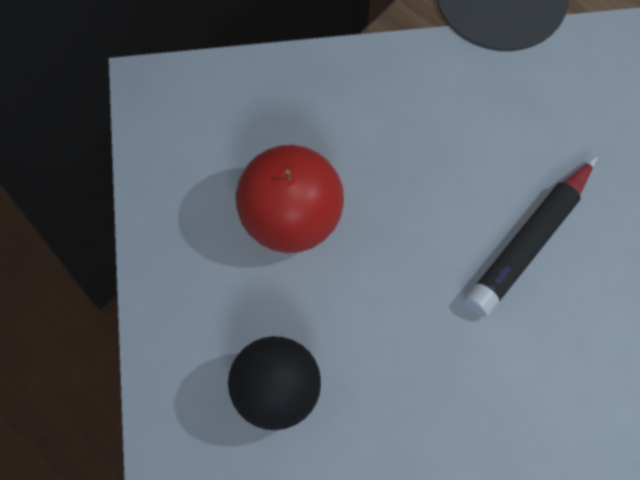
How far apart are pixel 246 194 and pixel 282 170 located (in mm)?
28

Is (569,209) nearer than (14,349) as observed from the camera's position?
Yes

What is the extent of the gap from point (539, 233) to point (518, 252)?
2.0cm

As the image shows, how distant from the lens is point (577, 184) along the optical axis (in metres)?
0.642

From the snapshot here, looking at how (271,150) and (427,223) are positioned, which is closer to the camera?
(271,150)

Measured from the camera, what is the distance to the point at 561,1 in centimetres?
70.7

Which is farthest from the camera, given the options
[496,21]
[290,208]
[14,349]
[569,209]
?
[14,349]

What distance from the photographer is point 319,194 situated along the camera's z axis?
59.3 centimetres

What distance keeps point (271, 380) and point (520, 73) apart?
11.69 inches

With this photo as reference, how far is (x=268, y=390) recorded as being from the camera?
0.555 m

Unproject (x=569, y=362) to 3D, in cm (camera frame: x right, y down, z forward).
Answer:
(16.0, 7.9, 61.6)

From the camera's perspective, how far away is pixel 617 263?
0.640 m

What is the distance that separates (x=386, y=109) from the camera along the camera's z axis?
680mm

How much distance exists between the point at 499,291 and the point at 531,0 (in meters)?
0.232

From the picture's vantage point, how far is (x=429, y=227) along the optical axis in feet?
2.129

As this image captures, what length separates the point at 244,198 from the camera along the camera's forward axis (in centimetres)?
60.0

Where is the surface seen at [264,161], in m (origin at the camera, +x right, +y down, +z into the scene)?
(-0.035, -0.049, 0.601)
